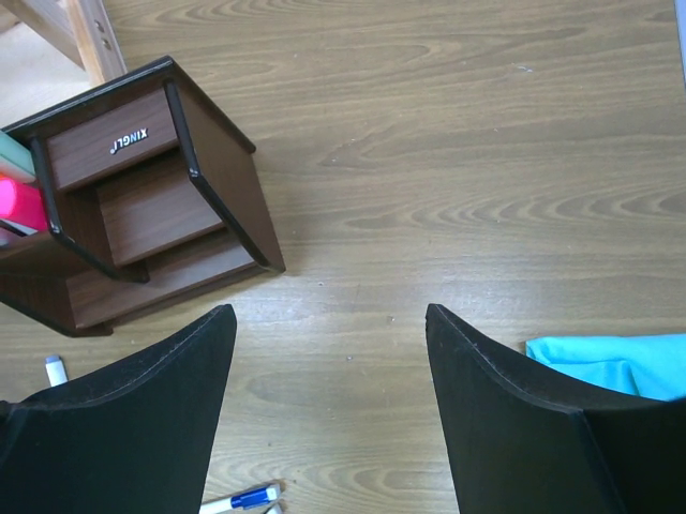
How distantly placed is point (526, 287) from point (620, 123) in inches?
6.31

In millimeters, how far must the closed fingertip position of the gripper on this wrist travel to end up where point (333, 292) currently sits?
216

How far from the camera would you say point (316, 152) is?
392 mm

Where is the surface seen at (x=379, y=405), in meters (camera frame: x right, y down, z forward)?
(0.028, 0.119, 0.341)

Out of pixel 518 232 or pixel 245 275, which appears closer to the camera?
pixel 518 232

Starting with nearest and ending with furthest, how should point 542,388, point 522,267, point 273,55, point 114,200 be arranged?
point 542,388
point 114,200
point 522,267
point 273,55

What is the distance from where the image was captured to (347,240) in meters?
0.37

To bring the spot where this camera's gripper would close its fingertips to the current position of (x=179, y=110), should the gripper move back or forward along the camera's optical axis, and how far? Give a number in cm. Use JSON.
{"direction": "forward", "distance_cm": 11.7}

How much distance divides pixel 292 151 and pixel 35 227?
0.696 feet

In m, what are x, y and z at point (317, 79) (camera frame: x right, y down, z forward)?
(-0.027, -0.174, 0.405)

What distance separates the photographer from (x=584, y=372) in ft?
0.97

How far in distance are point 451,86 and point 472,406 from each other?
13.75 inches

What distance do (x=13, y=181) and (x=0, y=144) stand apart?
0.03 m

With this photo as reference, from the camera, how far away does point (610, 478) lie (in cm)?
5.1

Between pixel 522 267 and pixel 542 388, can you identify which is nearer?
pixel 542 388

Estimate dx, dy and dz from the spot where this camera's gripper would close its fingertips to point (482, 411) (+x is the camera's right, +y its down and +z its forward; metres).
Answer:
(0.035, 0.012, -0.061)

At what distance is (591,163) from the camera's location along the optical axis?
1.136 ft

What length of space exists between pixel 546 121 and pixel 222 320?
33.9cm

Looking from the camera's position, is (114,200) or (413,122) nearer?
(114,200)

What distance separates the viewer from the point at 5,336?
41.4 centimetres

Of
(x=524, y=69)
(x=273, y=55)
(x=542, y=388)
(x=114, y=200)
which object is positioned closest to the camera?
(x=542, y=388)

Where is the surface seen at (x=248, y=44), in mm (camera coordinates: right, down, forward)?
(-100, -220, 427)

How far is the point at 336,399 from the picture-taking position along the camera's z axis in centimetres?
34.8

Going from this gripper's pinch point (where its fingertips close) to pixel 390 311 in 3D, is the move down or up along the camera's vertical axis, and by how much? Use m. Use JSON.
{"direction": "down", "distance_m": 0.024}

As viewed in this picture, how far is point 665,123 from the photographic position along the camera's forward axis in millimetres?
342

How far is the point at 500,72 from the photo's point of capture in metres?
0.38

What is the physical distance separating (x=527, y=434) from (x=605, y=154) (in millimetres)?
355
